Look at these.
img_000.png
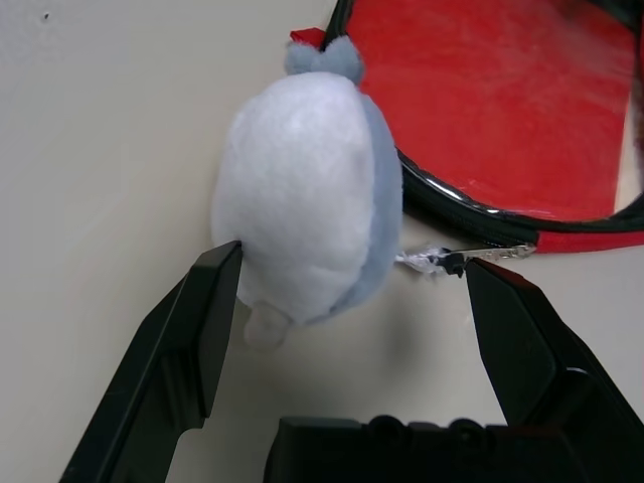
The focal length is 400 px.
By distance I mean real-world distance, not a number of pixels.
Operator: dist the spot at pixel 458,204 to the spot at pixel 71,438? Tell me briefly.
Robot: approx 7.2 inches
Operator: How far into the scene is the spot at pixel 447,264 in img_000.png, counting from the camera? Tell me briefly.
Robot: Around 6.9 inches.
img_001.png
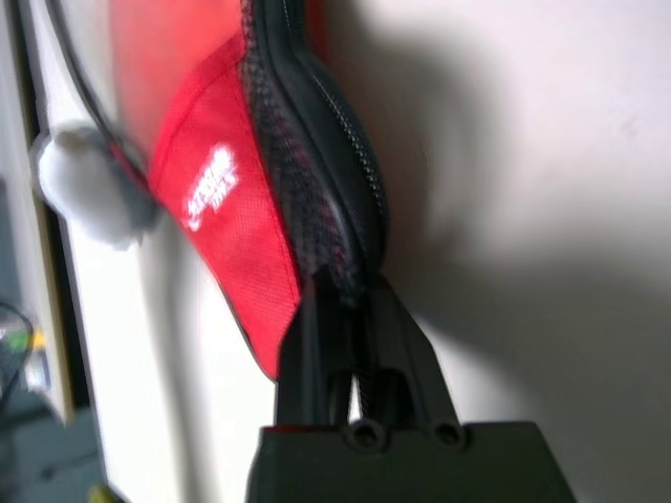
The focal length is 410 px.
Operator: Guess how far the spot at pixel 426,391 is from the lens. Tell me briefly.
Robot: The camera is 3.4 inches from the spot at pixel 426,391.
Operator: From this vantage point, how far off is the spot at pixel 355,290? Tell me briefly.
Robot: Roughly 4.5 inches.
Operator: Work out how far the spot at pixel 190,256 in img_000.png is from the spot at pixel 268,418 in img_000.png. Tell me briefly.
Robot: 3.0 inches
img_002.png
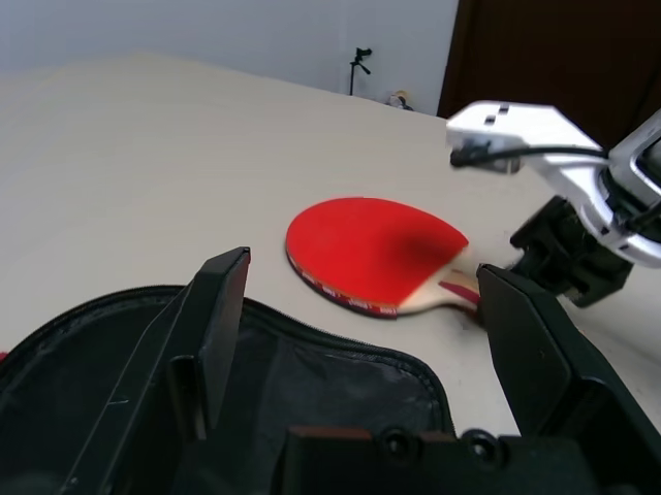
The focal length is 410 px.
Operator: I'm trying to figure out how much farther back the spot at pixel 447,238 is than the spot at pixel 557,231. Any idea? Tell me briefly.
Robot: It's 4.8 inches deeper.
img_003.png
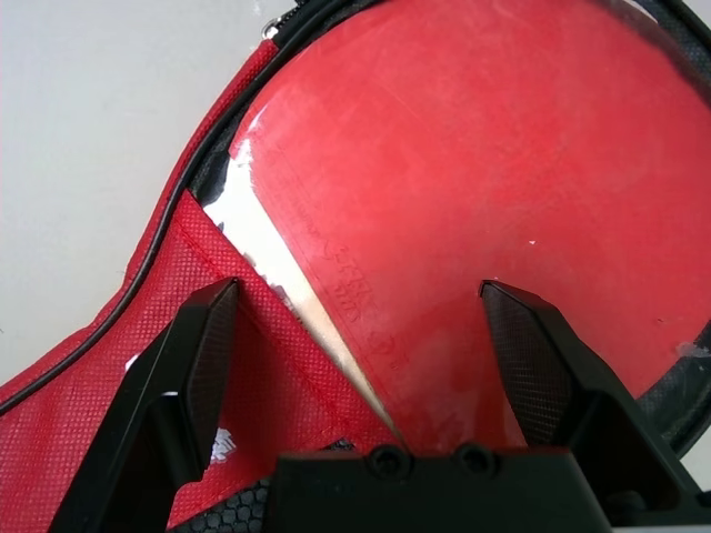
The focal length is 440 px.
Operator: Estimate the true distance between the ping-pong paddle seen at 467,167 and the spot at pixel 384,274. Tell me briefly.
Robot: Estimated: 1.6 inches.
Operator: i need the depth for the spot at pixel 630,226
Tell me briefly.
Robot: It's about 5.2 inches away.
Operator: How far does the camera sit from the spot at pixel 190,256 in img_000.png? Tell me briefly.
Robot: 7.0 inches from the camera.
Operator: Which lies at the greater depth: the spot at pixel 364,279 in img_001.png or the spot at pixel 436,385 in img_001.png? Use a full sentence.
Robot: The spot at pixel 364,279 in img_001.png is the more distant one.
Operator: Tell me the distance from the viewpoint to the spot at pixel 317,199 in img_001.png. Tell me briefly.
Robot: Roughly 4.8 inches.
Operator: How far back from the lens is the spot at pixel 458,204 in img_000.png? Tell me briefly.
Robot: About 7.0 inches from the camera.
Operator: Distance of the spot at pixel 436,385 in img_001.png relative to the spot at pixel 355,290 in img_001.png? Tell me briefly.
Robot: ~1.4 inches
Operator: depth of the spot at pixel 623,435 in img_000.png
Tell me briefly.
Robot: Looks like 2.8 inches.
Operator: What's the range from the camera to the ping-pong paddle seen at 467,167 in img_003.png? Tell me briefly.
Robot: Roughly 5.3 inches from the viewpoint.
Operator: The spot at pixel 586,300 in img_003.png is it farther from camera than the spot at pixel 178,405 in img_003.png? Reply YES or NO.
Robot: YES
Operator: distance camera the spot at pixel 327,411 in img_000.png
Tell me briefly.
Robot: Roughly 6.2 inches.
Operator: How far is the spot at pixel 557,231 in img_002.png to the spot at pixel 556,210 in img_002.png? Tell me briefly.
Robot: Straight line: 0.5 inches.
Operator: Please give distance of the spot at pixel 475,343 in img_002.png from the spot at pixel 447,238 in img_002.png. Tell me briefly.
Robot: My estimate is 4.7 inches.
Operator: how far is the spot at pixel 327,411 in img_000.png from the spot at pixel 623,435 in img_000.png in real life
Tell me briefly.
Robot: Looks like 4.2 inches.
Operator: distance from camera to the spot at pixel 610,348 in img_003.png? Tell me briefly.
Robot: Its depth is about 5.1 inches.
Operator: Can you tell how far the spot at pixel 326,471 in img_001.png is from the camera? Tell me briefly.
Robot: 2.4 inches.
